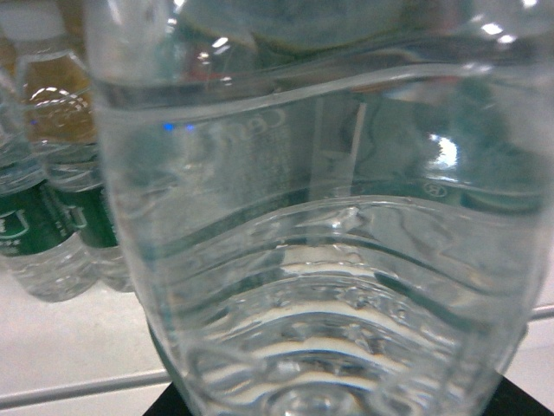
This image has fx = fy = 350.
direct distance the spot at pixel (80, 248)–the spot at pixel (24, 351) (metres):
0.090
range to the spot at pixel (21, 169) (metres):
0.235
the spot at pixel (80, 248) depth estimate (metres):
0.288
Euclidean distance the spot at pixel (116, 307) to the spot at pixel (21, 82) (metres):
0.189
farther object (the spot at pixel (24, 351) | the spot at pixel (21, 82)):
spot at pixel (24, 351)
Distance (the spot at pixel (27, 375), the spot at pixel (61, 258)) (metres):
0.089
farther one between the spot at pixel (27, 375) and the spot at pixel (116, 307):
spot at pixel (116, 307)
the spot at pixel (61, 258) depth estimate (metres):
0.282
